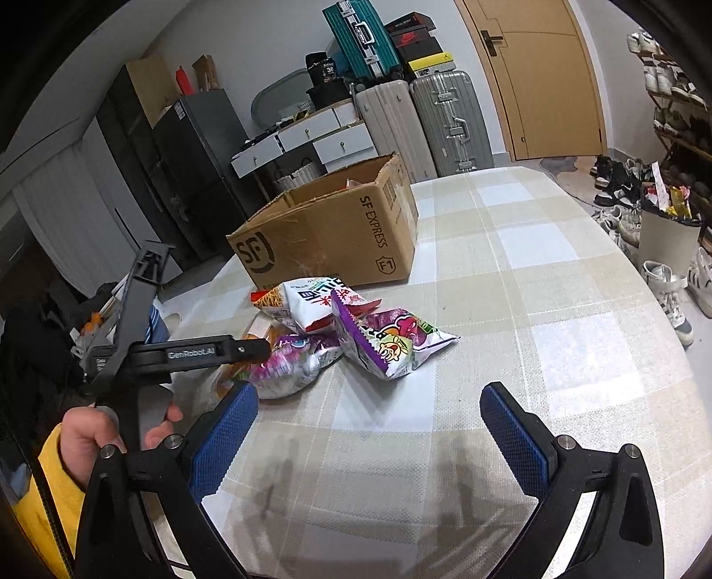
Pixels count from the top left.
Input: Could you estimate how far the checked tablecloth at (512, 285) is from the camera? Reply in plain English.
Output: The estimated depth of the checked tablecloth at (512, 285) from the camera is 8.5 inches.
Input: depth of point (424, 239) relative to the cardboard box at (338, 236), how much more
Reply in plain English.
Output: Taking the cardboard box at (338, 236) as the reference, point (424, 239) is farther away by 2.8 inches.
Input: What's the distance from my viewpoint to point (453, 125)? Reply in plain English.
Output: In this image, the depth of point (453, 125) is roughly 48.0 inches.
